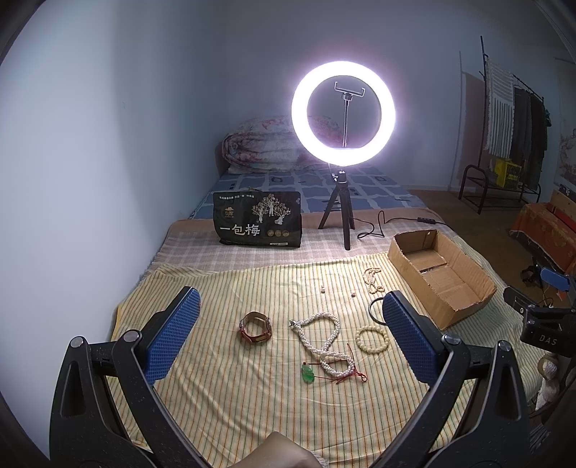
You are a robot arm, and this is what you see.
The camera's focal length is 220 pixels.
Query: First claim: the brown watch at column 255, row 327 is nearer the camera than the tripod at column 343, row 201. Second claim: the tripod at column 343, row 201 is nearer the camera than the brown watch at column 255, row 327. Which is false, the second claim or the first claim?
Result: the second claim
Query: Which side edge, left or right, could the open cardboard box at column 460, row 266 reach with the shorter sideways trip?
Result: right
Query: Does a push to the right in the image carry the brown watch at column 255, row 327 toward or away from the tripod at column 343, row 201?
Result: toward
